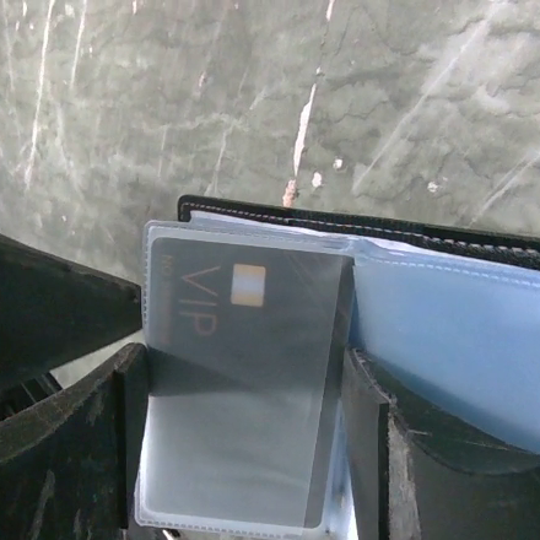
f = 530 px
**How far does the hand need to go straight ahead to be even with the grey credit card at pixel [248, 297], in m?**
About 0.011 metres

